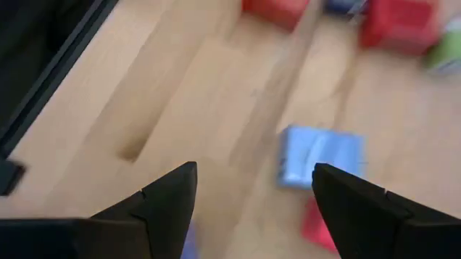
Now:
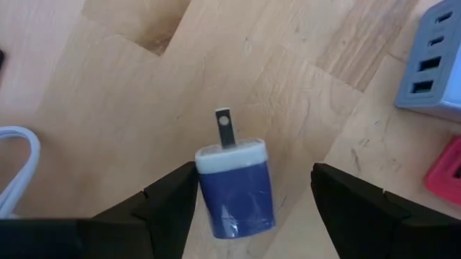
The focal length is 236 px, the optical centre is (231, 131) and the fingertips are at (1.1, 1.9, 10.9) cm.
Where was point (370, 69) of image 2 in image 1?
[259, 163]
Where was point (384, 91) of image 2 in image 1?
[268, 175]
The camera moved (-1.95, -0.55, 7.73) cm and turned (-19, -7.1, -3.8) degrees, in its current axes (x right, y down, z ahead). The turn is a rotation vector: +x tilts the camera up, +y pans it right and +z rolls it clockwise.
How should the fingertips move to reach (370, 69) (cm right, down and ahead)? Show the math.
Same point in image 1: (259, 163)
Lens distortion: small
Without the rotation = (259, 163) rotated by (19, 7.1, 3.8) degrees = (290, 87)
Parallax in x = 290 - 370 = -80 px
Pixels from centre = 290 - 231 = 59 px
Depth = (focal length * move right - pixels from centre * move ahead) / parallax = (236 * (-1.95) - 59 * 7.73) / (-80) = (-460.2 - 456.07) / (-80) = -916.27 / (-80) = 11.5 cm
Right of the camera = (x - centre x) * depth / focal length = (370 - 231) * 11.5 / 236 = 6.8 cm
Down from the camera = (y - centre y) * depth / focal length = (69 - 131) * 11.5 / 236 = -3.0 cm
Offset = (right, down, depth) - fingertips = (6.8, -3.0, 11.5) - (1.1, 1.9, 10.9) = (5.7, -4.9, 0.6) cm
Is that point where the fingertips would close? no
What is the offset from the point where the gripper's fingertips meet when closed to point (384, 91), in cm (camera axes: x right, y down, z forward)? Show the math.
Same point in image 1: (268, 175)
Lens distortion: small
Without the rotation = (268, 175) rotated by (19, 7.1, 3.8) degrees = (298, 99)
Parallax in x = 298 - 384 = -86 px
Pixels from centre = 298 - 231 = 67 px
Depth = (focal length * move right - pixels from centre * move ahead) / parallax = (236 * (-1.95) - 67 * 7.73) / (-86) = (-460.2 - 517.91) / (-86) = -978.11 / (-86) = 11.4 cm
Right of the camera = (x - centre x) * depth / focal length = (384 - 231) * 11.4 / 236 = 7.4 cm
Down from the camera = (y - centre y) * depth / focal length = (91 - 131) * 11.4 / 236 = -1.9 cm
Offset = (right, down, depth) - fingertips = (7.4, -1.9, 11.4) - (1.1, 1.9, 10.9) = (6.3, -3.8, 0.5) cm
Is that point where the fingertips would close? no
